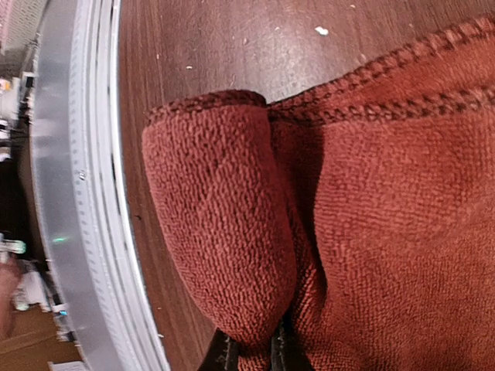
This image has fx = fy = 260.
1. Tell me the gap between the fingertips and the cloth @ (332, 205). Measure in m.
0.056 metres
